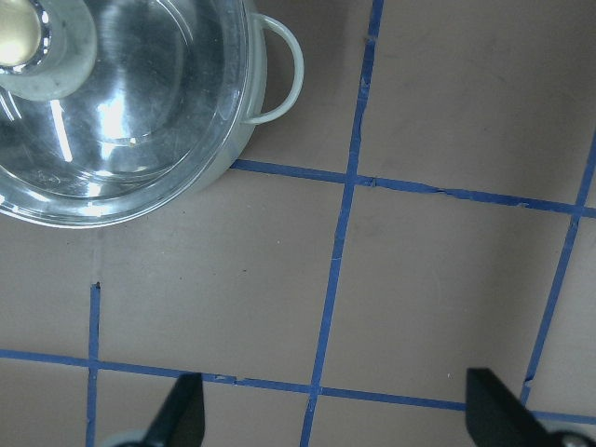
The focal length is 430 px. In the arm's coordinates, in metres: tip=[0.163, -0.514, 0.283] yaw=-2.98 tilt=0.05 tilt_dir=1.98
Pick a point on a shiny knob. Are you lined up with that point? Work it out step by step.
Shiny knob: at (20, 20)
Spot straight below the gripper: (308, 235)
Gap right in the image: about -0.149 m
Gap up in the image: about 0.153 m
Image right, in the arm's axes = (cos(yaw), sin(yaw)) = (cos(-2.98), sin(-2.98)) = (-0.987, -0.161)
Image up, in the arm's axes = (-sin(yaw), cos(yaw)) = (0.161, -0.987)
Move = gap right * image right + gap up * image up = -0.149 * (-0.987, -0.161) + 0.153 * (0.161, -0.987) = (0.172, -0.127) m
Target = tip + move = (0.163, -0.514) + (0.172, -0.127) = (0.335, -0.641) m
Length of the move = sqrt(0.172^2 + (-0.127)^2) = 0.214 m
Lined up (within 0.02 m)? 0.214 >= 0.02, so no
